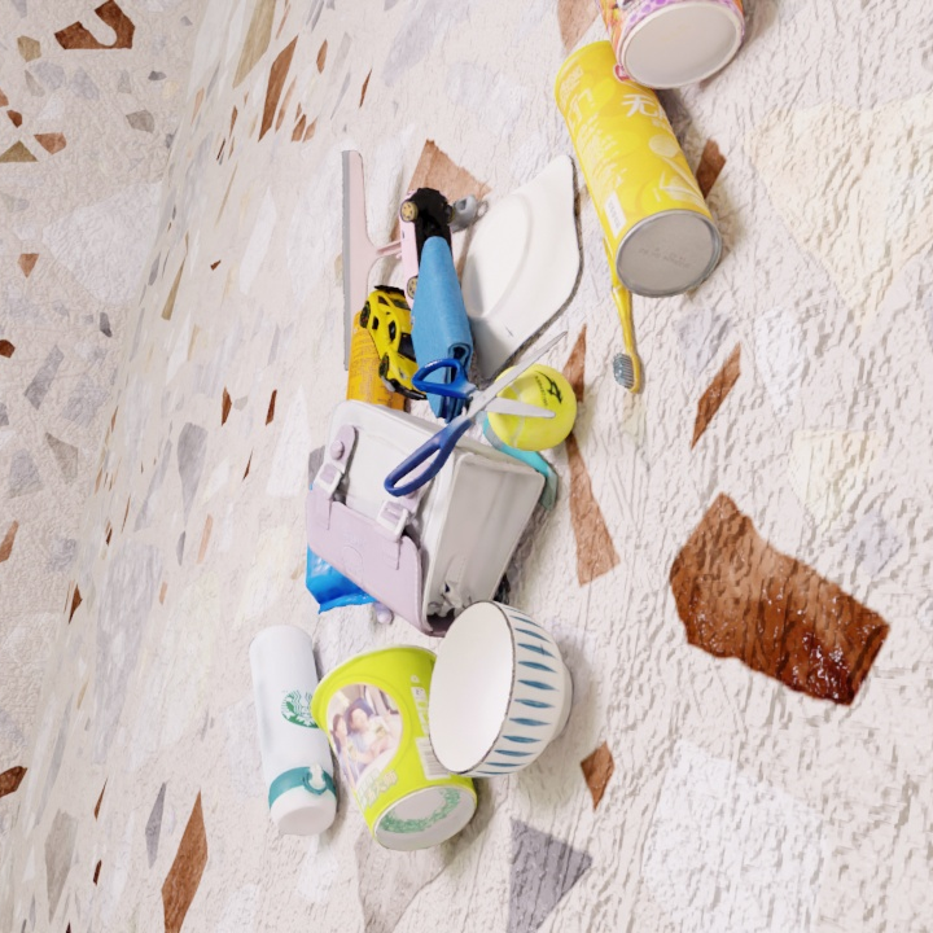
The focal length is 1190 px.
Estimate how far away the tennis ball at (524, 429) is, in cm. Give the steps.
Edge pixels: (501, 442), (569, 383)
Real size across the line of sight ~ 6.6 cm
Size in pixels = sqrt((569 - 501)**2 + (442 - 383)**2) = 90 px
Depth = focal length * real size / size in pixels = 1190 * 6.6 / 90 = 87.3 cm
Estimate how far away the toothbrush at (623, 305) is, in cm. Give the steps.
Edge pixels: (608, 237), (617, 382)
Real size across the line of sight ~ 10.5 cm
Size in pixels = sqrt((617 - 608)**2 + (382 - 237)**2) = 145 px
Depth = focal length * real size / size in pixels = 1190 * 10.5 / 145 = 86.2 cm
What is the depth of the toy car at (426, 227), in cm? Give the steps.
Edge pixels: (403, 200), (413, 293)
Real size across the line of sight ~ 8.8 cm
Size in pixels = sqrt((413 - 403)**2 + (293 - 200)**2) = 94 px
Depth = focal length * real size / size in pixels = 1190 * 8.8 / 94 = 111.4 cm
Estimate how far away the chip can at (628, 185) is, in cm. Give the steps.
Edge pixels: (584, 45), (683, 292)
Real size across the line of sight ~ 18.4 cm
Size in pixels = sqrt((683 - 584)**2 + (292 - 45)**2) = 266 px
Depth = focal length * real size / size in pixels = 1190 * 18.4 / 266 = 82.3 cm
